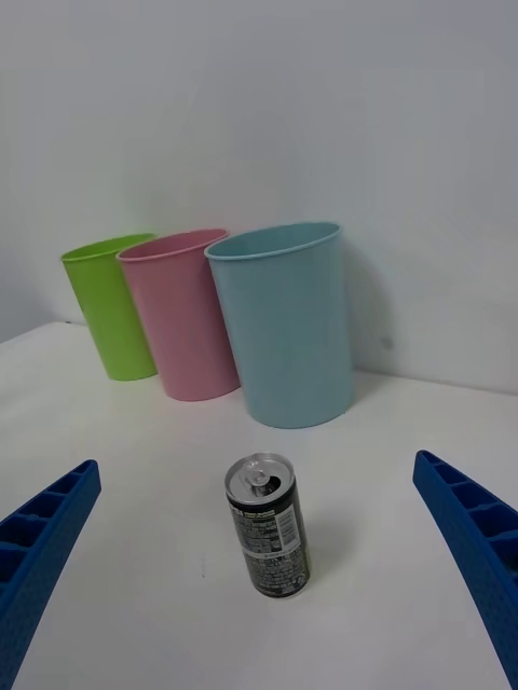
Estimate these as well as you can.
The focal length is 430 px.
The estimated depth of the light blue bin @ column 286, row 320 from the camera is 46 centimetres.
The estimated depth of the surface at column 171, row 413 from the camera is 61 centimetres.
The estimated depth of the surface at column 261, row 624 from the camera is 31 centimetres.
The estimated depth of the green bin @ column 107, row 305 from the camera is 68 centimetres.
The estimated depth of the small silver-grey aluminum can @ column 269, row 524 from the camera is 30 centimetres.
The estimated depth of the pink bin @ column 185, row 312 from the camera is 57 centimetres.
